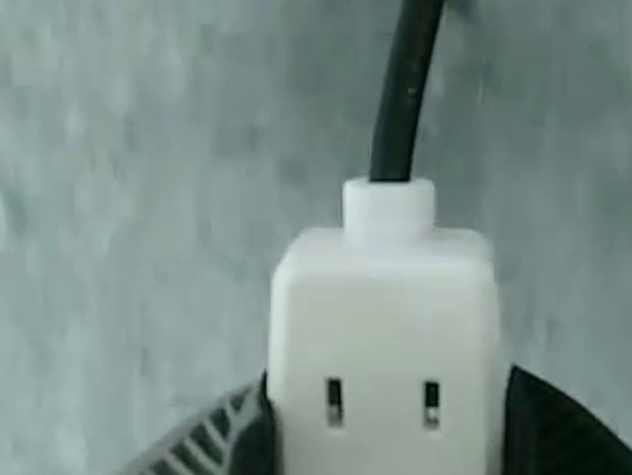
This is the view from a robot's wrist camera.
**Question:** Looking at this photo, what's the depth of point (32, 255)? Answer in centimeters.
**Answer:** About 24.5 cm from the camera.

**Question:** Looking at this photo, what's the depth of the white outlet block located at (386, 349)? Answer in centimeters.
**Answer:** About 11.3 cm from the camera.

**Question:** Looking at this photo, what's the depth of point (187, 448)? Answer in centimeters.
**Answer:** About 11.1 cm from the camera.

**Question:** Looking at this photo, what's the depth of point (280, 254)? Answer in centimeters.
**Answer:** About 21.2 cm from the camera.

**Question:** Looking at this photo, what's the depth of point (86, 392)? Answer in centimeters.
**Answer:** About 25.0 cm from the camera.

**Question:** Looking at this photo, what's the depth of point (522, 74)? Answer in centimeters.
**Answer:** About 17.7 cm from the camera.

